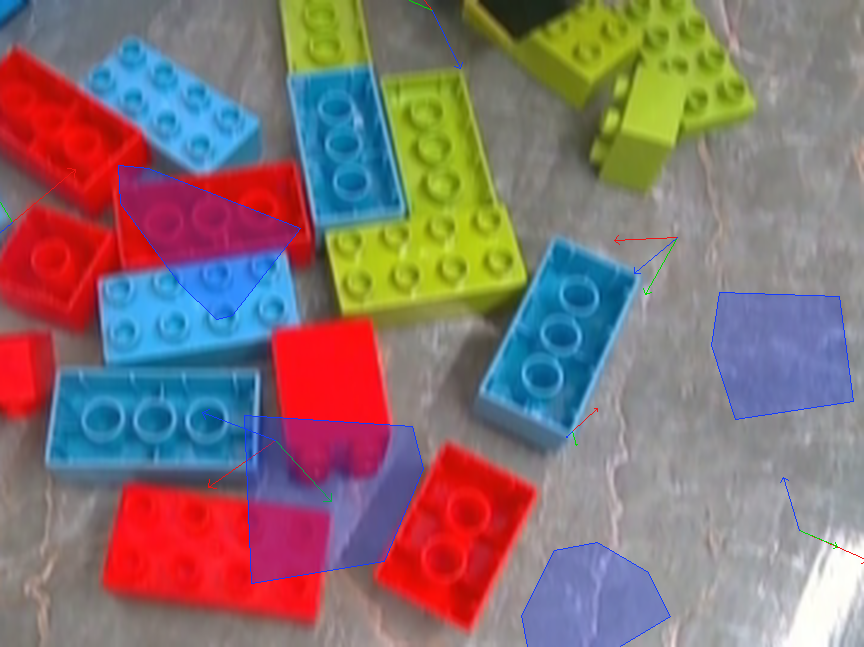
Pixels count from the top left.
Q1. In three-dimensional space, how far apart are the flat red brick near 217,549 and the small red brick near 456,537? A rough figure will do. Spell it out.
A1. seven centimetres

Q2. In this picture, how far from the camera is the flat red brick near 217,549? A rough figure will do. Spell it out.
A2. twenty-eight centimetres

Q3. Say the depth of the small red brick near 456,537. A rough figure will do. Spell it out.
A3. twenty-eight centimetres

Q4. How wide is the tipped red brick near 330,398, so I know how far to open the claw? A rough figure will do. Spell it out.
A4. three centimetres

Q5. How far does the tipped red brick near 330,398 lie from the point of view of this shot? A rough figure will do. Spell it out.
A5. twenty-eight centimetres

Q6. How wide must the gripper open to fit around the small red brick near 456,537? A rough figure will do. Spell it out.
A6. three centimetres

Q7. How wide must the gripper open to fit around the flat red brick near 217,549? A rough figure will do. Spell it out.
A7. three centimetres

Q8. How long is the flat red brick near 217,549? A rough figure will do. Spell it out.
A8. six centimetres

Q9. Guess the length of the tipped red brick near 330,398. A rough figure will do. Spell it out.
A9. five centimetres

